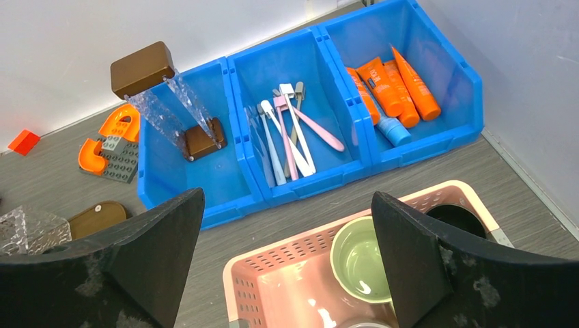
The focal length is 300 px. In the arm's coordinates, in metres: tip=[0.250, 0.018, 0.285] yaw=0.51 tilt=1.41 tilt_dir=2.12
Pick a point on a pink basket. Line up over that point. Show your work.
Pink basket: at (284, 292)
Going straight down, the gripper lands at: (330, 269)
Gap right in the image ~ -0.073 m
Gap up in the image ~ -0.011 m
Image right, in the arm's axes = (cos(yaw), sin(yaw)) = (cos(0.51), sin(0.51)) = (0.873, 0.488)
Image up, in the arm's axes = (-sin(yaw), cos(yaw)) = (-0.488, 0.873)
Move = gap right * image right + gap up * image up = -0.073 * (0.873, 0.488) + (-0.011) * (-0.488, 0.873) = (-0.058, -0.045) m
Target = tip + move = (0.250, 0.018) + (-0.058, -0.045) = (0.192, -0.027) m
Length of the move = sqrt((-0.058)**2 + (-0.045)**2) = 0.073 m
Lined up before moving (within 0.02 m)? 0.073 >= 0.02, so no
